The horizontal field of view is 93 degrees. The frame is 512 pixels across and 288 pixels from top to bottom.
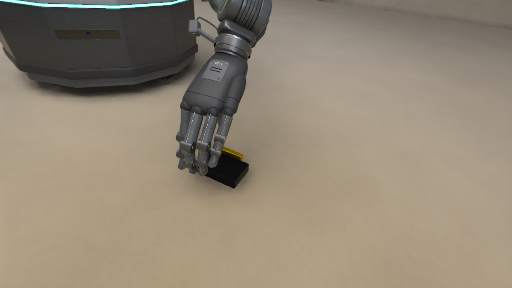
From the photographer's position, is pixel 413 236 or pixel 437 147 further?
pixel 437 147

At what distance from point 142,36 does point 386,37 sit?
1590mm

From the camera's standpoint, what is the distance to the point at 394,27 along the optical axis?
1946mm

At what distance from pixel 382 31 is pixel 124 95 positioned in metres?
1.818

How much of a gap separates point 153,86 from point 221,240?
0.603 metres

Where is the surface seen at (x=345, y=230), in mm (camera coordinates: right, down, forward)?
(155, 150, 423)

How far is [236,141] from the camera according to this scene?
23.62 inches

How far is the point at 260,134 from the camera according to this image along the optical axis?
631 millimetres

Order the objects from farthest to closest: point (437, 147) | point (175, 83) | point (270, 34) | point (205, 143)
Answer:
point (270, 34), point (175, 83), point (437, 147), point (205, 143)

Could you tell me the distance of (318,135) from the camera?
649 millimetres

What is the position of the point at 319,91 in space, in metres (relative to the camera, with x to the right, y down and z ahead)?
(0.226, -0.187, 0.870)

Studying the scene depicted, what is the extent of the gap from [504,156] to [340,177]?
1.584 ft

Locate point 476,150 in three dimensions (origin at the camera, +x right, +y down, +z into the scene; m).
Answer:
(0.588, 0.017, 0.651)

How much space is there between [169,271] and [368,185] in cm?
40.8

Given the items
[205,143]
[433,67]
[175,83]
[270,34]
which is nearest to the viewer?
[205,143]

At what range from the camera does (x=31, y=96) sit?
69.1 cm

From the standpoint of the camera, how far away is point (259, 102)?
769 mm

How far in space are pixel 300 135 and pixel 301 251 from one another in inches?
12.73

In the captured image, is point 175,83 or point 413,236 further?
point 175,83

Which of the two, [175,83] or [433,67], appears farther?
[433,67]

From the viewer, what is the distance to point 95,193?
1.456 feet

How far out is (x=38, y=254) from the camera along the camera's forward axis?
35.1cm

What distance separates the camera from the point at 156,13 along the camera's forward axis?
0.670 meters
